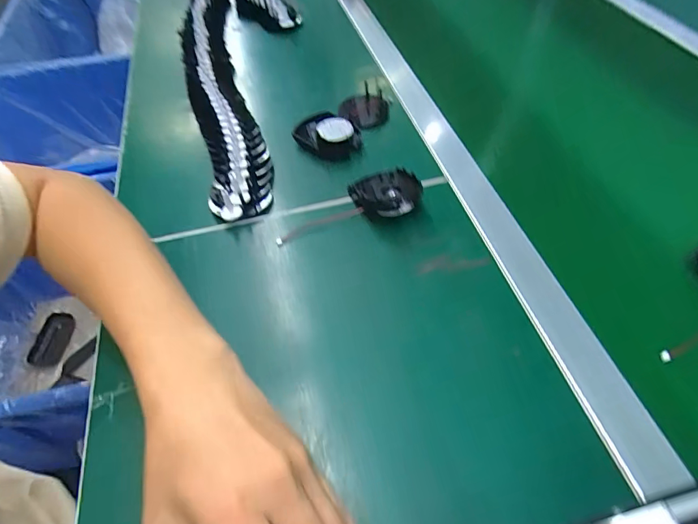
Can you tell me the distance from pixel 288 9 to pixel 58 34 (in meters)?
0.98

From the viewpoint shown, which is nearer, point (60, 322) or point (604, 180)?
point (60, 322)

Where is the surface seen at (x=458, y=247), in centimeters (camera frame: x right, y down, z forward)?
(9.7, -1.3, 38.2)

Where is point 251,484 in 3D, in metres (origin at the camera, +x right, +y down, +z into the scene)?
(-0.042, 0.096, 0.187)

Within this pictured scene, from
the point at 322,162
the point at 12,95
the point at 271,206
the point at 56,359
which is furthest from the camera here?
the point at 12,95

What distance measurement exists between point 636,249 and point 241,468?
162.4 centimetres

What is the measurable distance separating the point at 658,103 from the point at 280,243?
1.25 m

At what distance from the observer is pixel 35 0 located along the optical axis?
1.17 m

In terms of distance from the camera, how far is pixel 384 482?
1.163 feet

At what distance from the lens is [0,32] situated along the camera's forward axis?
1007mm

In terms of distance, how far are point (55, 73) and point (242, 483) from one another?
3.388 ft

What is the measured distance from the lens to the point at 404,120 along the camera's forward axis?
516 mm

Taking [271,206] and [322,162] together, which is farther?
[322,162]

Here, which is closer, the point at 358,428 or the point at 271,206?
the point at 358,428

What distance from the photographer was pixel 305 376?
36.5 cm

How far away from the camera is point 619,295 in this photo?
1.52 meters

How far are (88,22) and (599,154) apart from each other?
4.960ft

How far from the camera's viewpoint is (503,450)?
35.0cm

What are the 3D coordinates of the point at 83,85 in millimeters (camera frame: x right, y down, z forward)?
(-567, -377, 918)

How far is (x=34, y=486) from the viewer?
0.38 meters

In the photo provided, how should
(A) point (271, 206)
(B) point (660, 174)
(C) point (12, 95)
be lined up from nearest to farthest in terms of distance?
(A) point (271, 206) → (C) point (12, 95) → (B) point (660, 174)

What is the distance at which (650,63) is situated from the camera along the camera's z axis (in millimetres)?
1069

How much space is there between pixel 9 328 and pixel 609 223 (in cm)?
164.6
